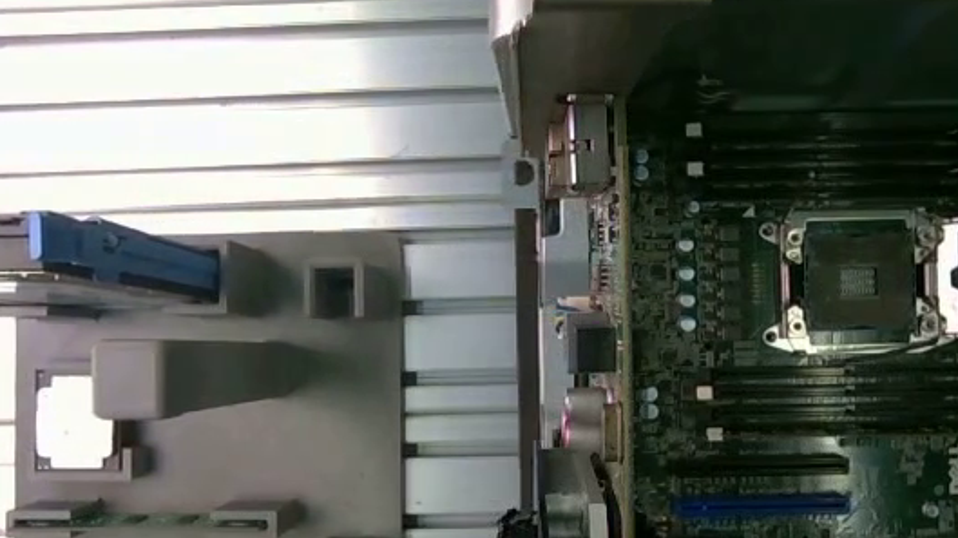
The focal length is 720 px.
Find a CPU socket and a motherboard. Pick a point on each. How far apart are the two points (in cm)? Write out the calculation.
CPU socket: at (857, 270), depth: about 37.3 cm
Motherboard: at (873, 319), depth: about 37.2 cm
Difference in the image plane: about 2.7 cm
Depth difference = 37.3 - 37.2 = 0.1 cm
Total distance = sqrt(difference in the image plane^2 + depth difference^2) = sqrt(2.7^2 + 0.1^2) = 2.7 cm
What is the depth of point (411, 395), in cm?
39.8
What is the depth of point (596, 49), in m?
0.11
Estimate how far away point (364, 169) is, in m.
0.40
